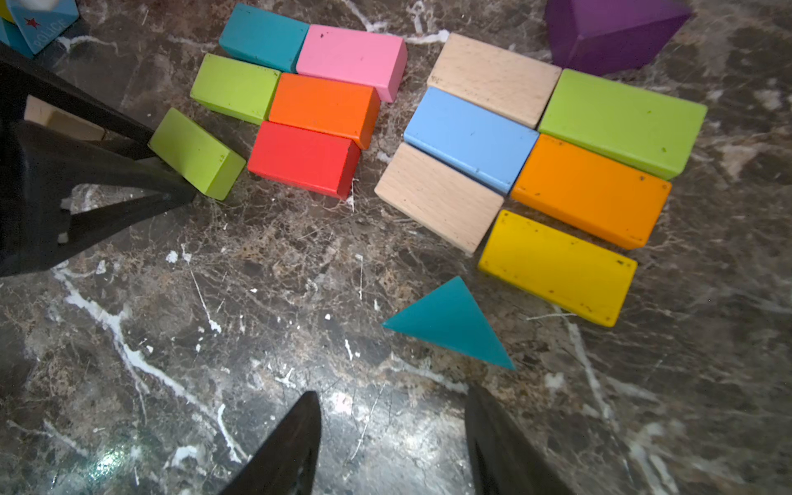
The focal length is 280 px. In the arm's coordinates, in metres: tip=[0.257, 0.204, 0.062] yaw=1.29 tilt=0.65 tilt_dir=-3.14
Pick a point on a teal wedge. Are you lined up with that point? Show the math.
Teal wedge: pixel (450, 326)
Going straight down, the gripper lands at: (417, 365)
Gap right in the picture: about 0.019 m
Gap up in the picture: about 0.022 m
Picture right, in the arm's axes = (cos(yaw), sin(yaw)) = (cos(1.29), sin(1.29)) = (0.277, 0.961)
Picture up, in the arm's axes = (-sin(yaw), cos(yaw)) = (-0.961, 0.277)
Move = gap right * picture right + gap up * picture up = 0.019 * (0.277, 0.961) + 0.022 * (-0.961, 0.277) = (-0.016, 0.024) m
Target = tip + move = (0.257, 0.204) + (-0.016, 0.024) = (0.241, 0.228) m
Distance to move = sqrt((-0.016)^2 + 0.024^2) = 0.029 m
Lined up (within 0.02 m)? 0.029 >= 0.02, so no
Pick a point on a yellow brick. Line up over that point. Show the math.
Yellow brick: pixel (557, 265)
Going straight down, the gripper lands at: (417, 365)
Gap right in the picture: about 0.066 m
Gap up in the picture: about 0.047 m
Picture right, in the arm's axes = (cos(yaw), sin(yaw)) = (cos(1.29), sin(1.29)) = (0.277, 0.961)
Picture up, in the arm's axes = (-sin(yaw), cos(yaw)) = (-0.961, 0.277)
Move = gap right * picture right + gap up * picture up = 0.066 * (0.277, 0.961) + 0.047 * (-0.961, 0.277) = (-0.027, 0.076) m
Target = tip + move = (0.257, 0.204) + (-0.027, 0.076) = (0.230, 0.280) m
Distance to move = sqrt((-0.027)^2 + 0.076^2) = 0.081 m
Lined up before the move (within 0.02 m)? 0.081 >= 0.02, so no
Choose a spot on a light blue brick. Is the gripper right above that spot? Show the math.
Light blue brick: pixel (471, 137)
Going straight down, the gripper lands at: (417, 365)
Gap right in the picture: about 0.031 m
Gap up in the picture: about 0.107 m
Picture right, in the arm's axes = (cos(yaw), sin(yaw)) = (cos(1.29), sin(1.29)) = (0.277, 0.961)
Picture up, in the arm's axes = (-sin(yaw), cos(yaw)) = (-0.961, 0.277)
Move = gap right * picture right + gap up * picture up = 0.031 * (0.277, 0.961) + 0.107 * (-0.961, 0.277) = (-0.094, 0.059) m
Target = tip + move = (0.257, 0.204) + (-0.094, 0.059) = (0.163, 0.263) m
Distance to move = sqrt((-0.094)^2 + 0.059^2) = 0.111 m
Lined up (within 0.02 m)? 0.111 >= 0.02, so no
